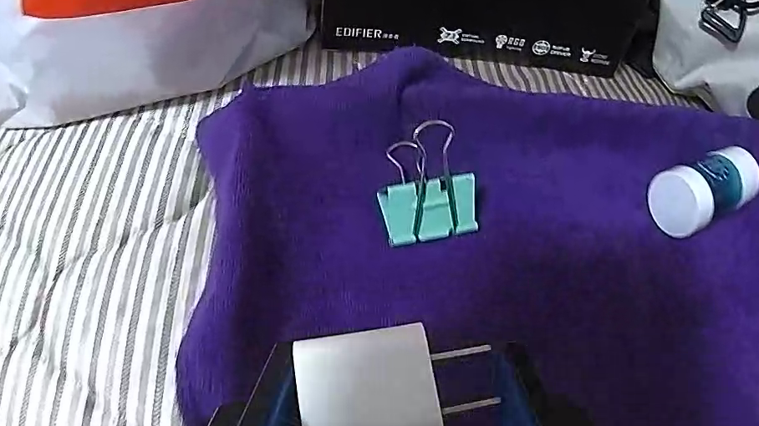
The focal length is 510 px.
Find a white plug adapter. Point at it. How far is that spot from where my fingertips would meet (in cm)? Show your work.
Where the fingertips would meet: pixel (399, 359), depth ≈ 13.1 cm
White plug adapter: pixel (367, 394), depth ≈ 9.8 cm
Ahead = object depth - fingertip depth = 9.8 - 13.1 = -3.3 cm
Right of the fingertips ≈ -0.6 cm
Down from the fingertips ≈ -0.1 cm
Total distance = √(ahead² + right² + down²) = √((-3.3)² + (-0.6)² + (-0.1)²) = 3.4 cm
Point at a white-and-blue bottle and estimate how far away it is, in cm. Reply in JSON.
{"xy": [705, 190], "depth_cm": 22.9}
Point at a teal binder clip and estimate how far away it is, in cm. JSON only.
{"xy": [430, 210], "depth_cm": 22.4}
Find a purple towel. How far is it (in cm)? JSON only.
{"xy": [576, 306], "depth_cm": 21.9}
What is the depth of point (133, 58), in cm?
21.8
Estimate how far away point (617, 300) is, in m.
0.224
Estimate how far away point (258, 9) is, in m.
0.252
